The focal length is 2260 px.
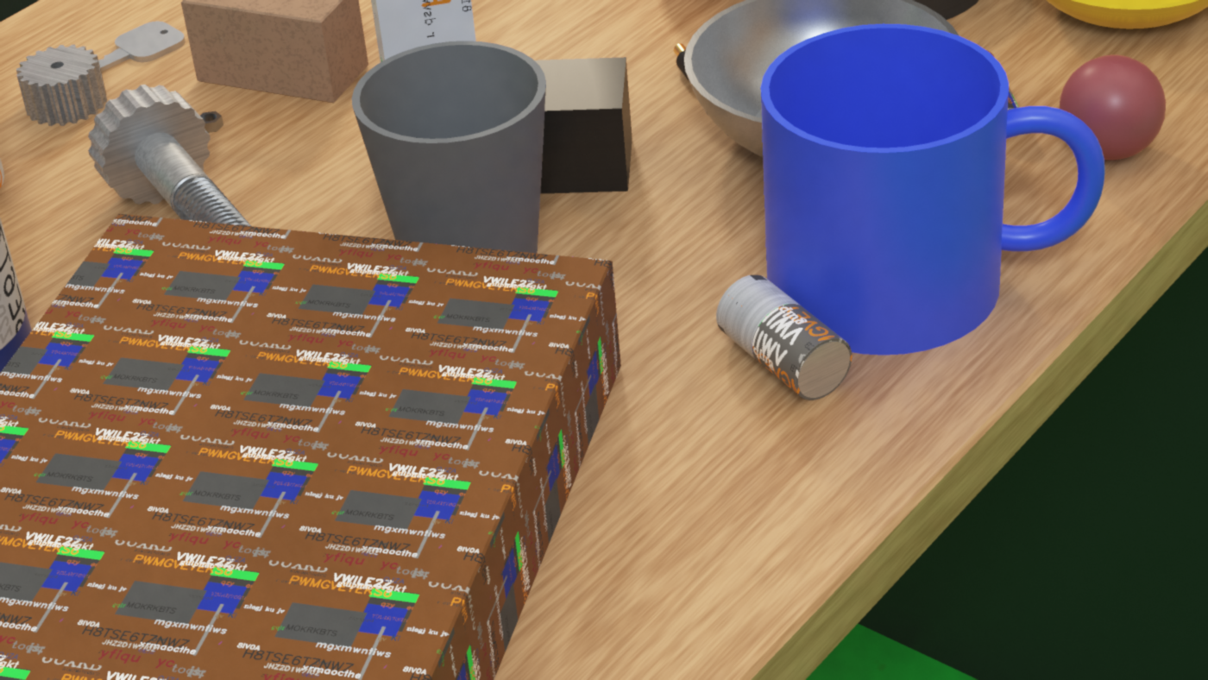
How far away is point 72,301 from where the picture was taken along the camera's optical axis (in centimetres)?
82.0

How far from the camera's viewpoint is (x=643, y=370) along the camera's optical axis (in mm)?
845

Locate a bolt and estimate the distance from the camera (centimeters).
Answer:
(159, 154), 92.8 centimeters

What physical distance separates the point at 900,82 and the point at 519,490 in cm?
24.8

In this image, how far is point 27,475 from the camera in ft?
2.438

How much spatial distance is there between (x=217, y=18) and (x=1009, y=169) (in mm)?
356

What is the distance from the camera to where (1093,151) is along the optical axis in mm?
828

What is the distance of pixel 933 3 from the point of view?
1026mm

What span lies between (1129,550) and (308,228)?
723 millimetres

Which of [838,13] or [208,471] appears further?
[838,13]

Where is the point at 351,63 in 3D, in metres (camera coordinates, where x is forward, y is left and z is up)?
(1.022, 0.114, 0.125)

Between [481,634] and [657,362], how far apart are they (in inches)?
6.99

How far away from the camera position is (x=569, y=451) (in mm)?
787

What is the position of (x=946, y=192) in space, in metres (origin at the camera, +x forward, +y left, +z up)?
(0.802, -0.122, 0.053)

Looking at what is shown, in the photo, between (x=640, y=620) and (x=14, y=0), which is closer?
(x=640, y=620)

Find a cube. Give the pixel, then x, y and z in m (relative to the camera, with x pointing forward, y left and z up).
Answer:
[586,126], at (0.923, 0.007, 0.087)

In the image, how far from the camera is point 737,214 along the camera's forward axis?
92.3 cm

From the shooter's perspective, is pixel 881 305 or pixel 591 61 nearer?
pixel 881 305

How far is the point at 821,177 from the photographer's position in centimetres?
80.4
